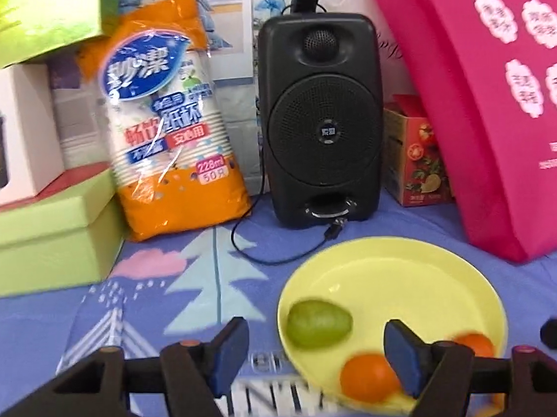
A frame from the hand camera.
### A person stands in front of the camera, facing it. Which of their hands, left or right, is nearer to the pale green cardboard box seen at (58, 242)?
right

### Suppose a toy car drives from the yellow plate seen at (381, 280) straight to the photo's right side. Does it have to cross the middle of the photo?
no

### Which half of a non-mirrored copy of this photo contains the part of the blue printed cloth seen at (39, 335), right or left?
left

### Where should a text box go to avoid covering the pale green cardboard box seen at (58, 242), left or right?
right

